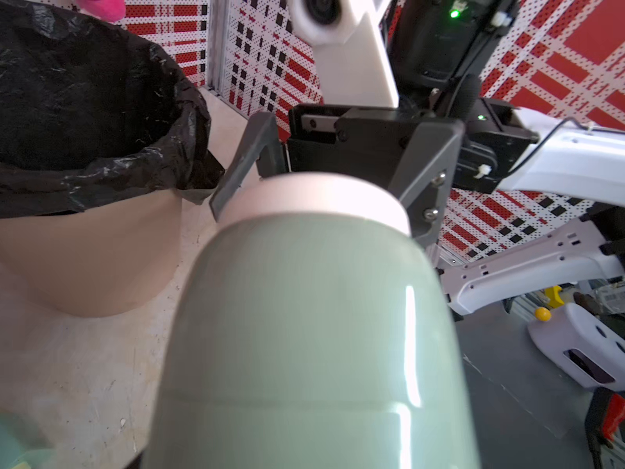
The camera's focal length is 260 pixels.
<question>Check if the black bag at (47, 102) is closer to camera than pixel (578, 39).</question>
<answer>yes</answer>
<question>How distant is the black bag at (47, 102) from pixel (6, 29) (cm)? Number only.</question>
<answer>6.6</answer>
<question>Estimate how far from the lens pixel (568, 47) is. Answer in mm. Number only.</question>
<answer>455</answer>
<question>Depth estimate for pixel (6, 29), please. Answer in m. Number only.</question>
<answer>0.247</answer>
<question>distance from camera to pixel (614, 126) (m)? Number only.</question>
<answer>0.481</answer>
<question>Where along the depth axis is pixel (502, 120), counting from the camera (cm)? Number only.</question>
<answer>25.3</answer>
